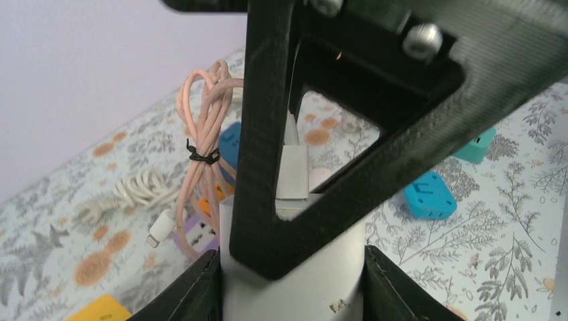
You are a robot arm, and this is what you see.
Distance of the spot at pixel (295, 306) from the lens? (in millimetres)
77 millimetres.

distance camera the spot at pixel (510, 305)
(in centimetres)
26.6 centimetres.

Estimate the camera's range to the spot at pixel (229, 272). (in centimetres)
8.0 centimetres.

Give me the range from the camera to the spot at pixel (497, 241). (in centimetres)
30.9 centimetres.

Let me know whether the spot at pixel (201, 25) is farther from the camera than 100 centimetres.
No.

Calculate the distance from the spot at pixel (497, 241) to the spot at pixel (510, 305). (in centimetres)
6.7 centimetres.

